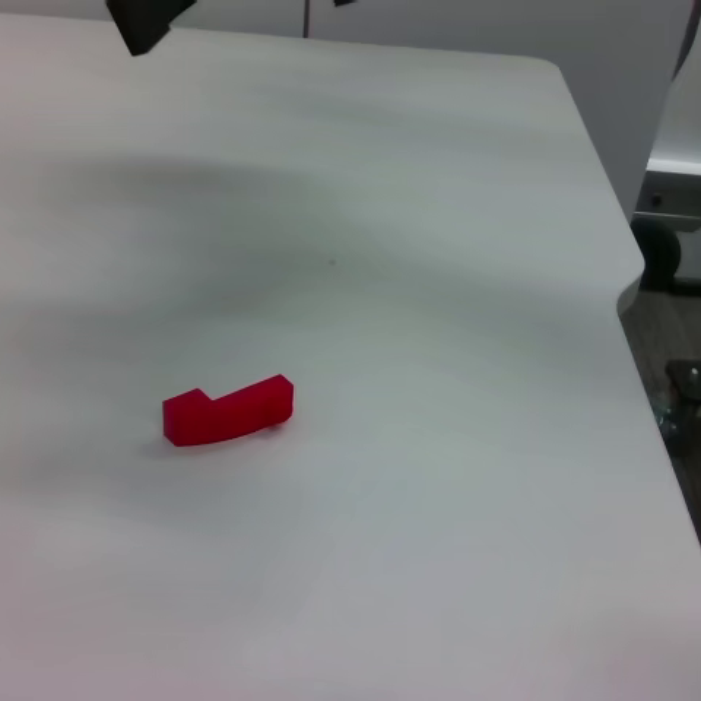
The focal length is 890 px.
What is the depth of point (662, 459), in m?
0.332
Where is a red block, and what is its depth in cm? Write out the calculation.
Location: (199, 419)
Edges: (163, 422), (293, 401)
Apparent size = √((293 - 163)² + (422 - 401)²) = 132 px
Actual size ≈ 4.9 cm
Distance = focal length · actual size / apparent size = 890 · 4.9 / 132 = 33.0 cm
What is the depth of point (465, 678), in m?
0.249
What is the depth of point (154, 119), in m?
0.609
